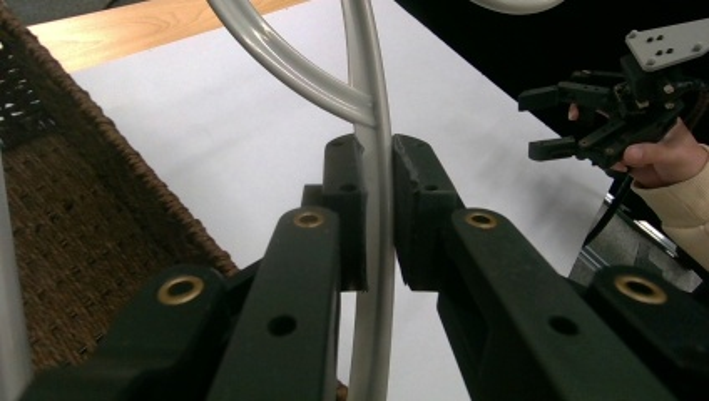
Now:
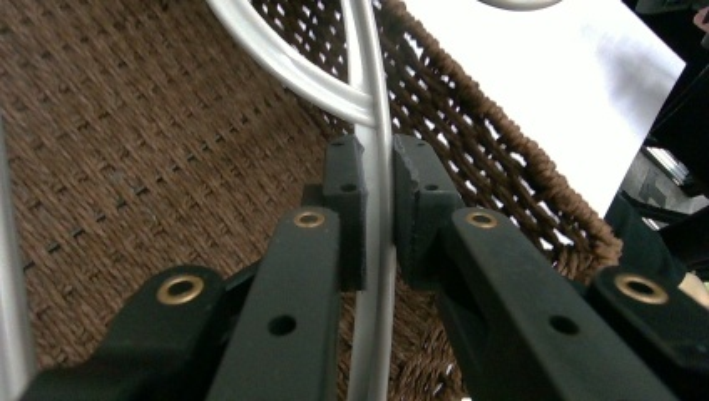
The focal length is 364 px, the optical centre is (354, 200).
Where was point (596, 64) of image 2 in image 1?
[514, 192]
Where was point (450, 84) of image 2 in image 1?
hidden
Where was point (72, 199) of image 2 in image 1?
out of view
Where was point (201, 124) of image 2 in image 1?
[78, 326]
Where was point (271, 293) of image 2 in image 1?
on the gripper
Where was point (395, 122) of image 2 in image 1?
hidden
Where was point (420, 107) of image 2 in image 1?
hidden
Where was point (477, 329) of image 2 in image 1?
on the gripper
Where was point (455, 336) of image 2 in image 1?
on the gripper
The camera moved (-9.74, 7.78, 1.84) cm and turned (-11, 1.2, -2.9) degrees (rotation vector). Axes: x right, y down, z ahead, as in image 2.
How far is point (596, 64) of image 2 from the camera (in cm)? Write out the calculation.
Same point in image 1: (514, 192)
Lens distortion: small
With the camera's turn undone = (514, 192) rotated by (11, -1.2, 2.9) degrees = (510, 129)
Disparity in x = 510 - 596 = -86 px
Pixels from centre = 510 - 354 = 156 px
Depth = (focal length * move right - pixels from centre * move ahead) / disparity = (364 * (-9.74) - 156 * 1.84) / (-86) = (-3545.36 - 287.04) / (-86) = -3832.4 / (-86) = 44.6 cm
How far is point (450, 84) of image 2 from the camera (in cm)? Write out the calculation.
Same point in image 1: hidden, so can't triangulate
Depth by eye: about 16.9 cm
